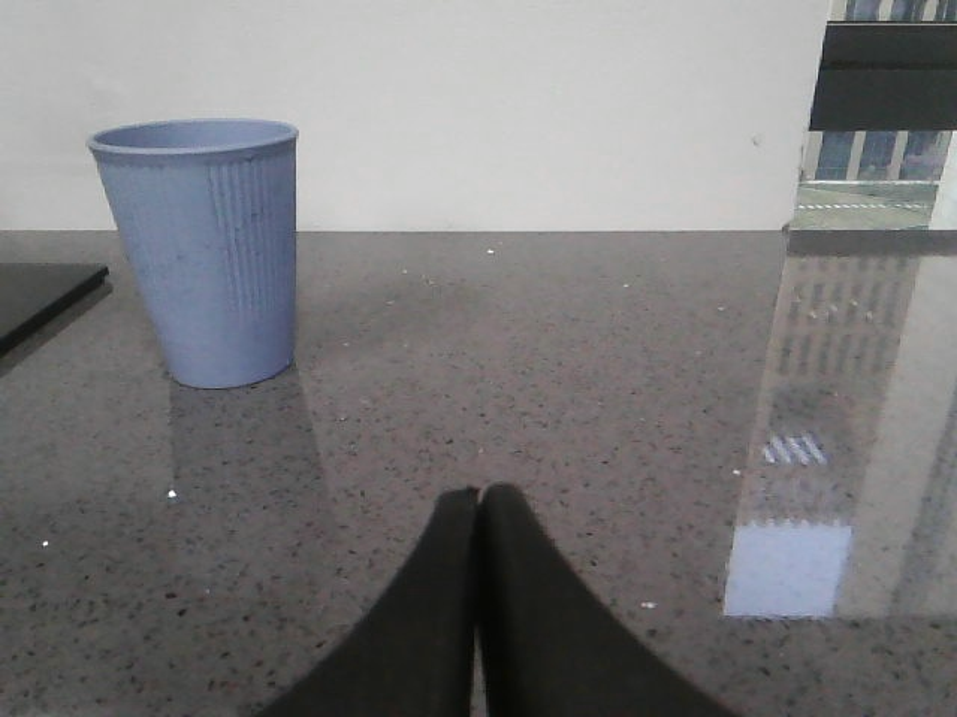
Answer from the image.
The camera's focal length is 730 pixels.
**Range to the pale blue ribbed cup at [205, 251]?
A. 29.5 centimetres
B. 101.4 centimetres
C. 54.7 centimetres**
A. 29.5 centimetres

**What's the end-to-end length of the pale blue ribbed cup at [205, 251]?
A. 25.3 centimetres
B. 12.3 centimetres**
B. 12.3 centimetres

